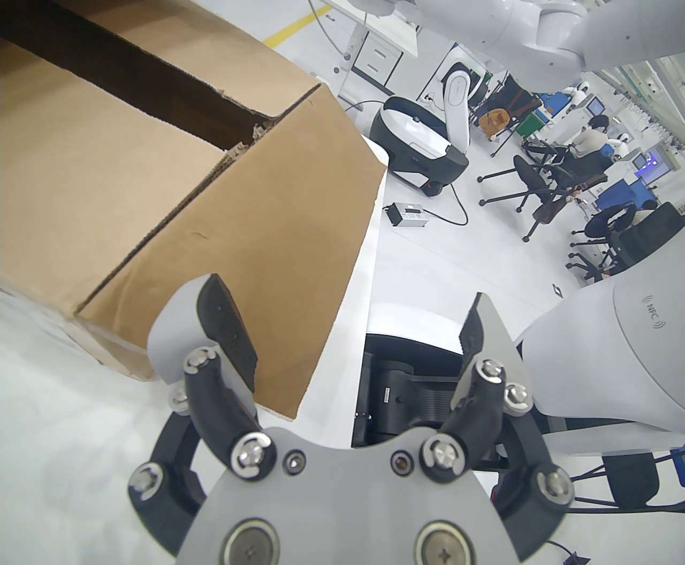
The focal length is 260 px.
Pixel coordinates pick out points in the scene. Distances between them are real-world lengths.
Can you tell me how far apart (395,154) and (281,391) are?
6.050ft

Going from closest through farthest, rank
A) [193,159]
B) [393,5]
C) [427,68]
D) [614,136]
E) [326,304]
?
1. [193,159]
2. [326,304]
3. [393,5]
4. [427,68]
5. [614,136]

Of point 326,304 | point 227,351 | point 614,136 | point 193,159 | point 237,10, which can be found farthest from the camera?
point 614,136

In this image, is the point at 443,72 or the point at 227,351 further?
the point at 443,72

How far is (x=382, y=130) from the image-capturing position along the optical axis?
1670mm

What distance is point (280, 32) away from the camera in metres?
2.159

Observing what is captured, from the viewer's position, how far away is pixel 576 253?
3.023 meters

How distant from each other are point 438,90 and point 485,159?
3.295 ft

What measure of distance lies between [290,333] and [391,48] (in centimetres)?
314.7

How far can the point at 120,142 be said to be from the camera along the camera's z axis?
12.2 centimetres

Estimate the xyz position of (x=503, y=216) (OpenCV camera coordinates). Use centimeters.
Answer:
(155.7, -67.0, 256.5)

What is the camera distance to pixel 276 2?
2.450 m

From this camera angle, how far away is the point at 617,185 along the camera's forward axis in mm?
3973

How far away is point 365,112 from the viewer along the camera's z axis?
7.048 feet

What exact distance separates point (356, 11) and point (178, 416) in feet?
5.441

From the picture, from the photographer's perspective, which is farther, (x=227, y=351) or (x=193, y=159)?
(x=193, y=159)

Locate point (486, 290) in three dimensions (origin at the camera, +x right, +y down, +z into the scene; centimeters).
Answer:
(97.7, 5.4, 182.4)

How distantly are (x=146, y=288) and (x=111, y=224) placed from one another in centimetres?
3.2

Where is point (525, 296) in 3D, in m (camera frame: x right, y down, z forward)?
(1.428, 0.114, 2.053)

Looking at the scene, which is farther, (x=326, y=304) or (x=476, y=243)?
(x=476, y=243)

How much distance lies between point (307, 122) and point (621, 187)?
605.8 cm

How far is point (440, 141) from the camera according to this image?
169.7 cm

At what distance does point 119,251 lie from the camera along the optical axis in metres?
0.108
